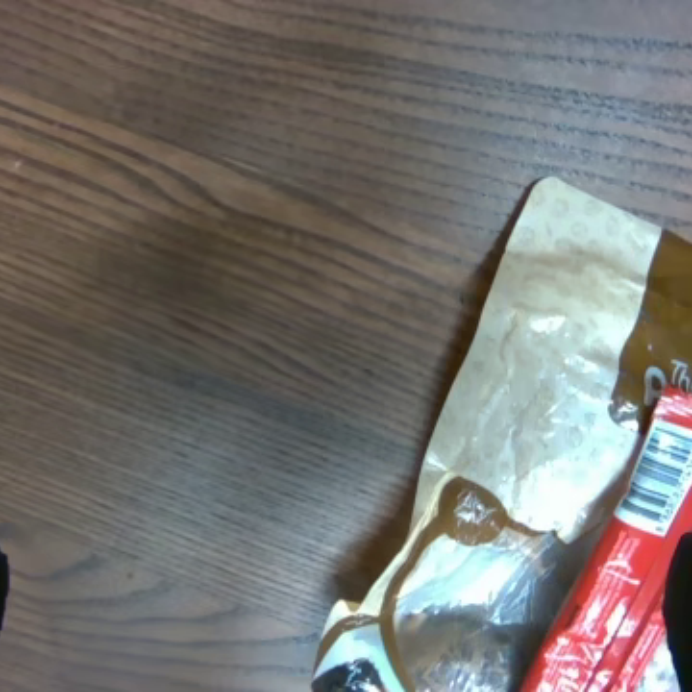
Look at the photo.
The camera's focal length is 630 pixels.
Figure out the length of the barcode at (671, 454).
32 mm
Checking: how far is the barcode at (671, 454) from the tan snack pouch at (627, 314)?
44 mm
